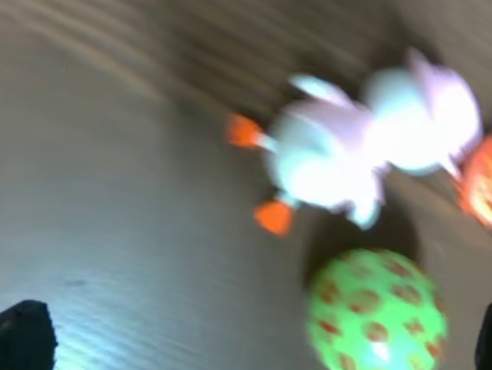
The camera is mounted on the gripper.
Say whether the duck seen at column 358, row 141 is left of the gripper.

no

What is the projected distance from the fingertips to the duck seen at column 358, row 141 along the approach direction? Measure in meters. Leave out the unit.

0.145

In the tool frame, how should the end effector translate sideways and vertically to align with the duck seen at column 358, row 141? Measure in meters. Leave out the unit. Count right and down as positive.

(0.050, 0.026)

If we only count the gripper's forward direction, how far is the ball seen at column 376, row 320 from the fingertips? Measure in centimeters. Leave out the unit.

8.8

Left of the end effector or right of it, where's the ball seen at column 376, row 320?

right

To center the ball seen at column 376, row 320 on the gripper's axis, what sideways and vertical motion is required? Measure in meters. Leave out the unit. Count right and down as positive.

(0.053, 0.086)

